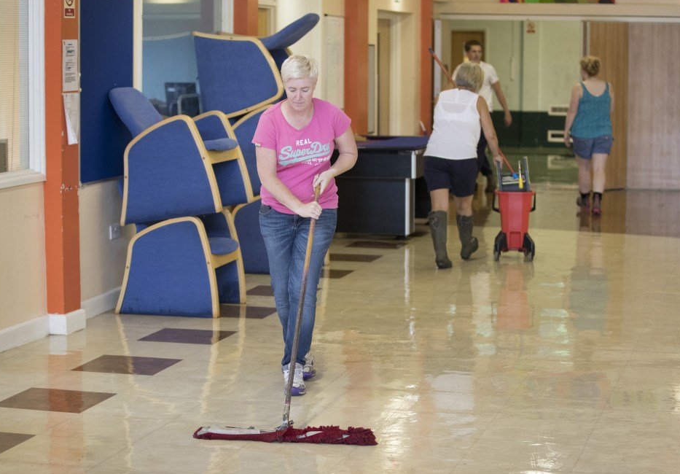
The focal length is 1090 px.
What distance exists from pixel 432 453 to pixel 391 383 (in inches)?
37.4

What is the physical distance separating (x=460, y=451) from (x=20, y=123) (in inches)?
121

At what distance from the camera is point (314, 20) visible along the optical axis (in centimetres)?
724

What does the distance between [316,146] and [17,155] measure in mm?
1965

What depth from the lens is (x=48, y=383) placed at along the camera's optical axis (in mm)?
4933

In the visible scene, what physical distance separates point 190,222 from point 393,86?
6763 mm

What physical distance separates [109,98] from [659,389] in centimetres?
351

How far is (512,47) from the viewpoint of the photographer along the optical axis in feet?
63.9

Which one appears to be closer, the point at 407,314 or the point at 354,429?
the point at 354,429

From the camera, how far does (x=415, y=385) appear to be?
15.9ft

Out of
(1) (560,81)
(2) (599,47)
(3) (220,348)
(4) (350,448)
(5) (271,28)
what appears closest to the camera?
(4) (350,448)

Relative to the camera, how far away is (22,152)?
5753mm

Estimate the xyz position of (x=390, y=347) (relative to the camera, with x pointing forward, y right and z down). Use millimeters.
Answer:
(5574, 257, 565)

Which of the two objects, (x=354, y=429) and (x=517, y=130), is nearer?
(x=354, y=429)

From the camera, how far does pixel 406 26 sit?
495 inches

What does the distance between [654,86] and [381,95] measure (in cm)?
351

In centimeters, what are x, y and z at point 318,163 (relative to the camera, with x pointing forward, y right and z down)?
(459, -9, -31)

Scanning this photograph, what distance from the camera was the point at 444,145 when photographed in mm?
7805

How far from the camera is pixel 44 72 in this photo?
571cm

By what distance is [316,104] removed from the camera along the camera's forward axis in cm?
463

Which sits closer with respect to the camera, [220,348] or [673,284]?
[220,348]

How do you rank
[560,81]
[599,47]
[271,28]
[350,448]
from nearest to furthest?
[350,448] < [271,28] < [599,47] < [560,81]

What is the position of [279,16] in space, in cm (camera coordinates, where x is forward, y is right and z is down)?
(958, -53, -194)
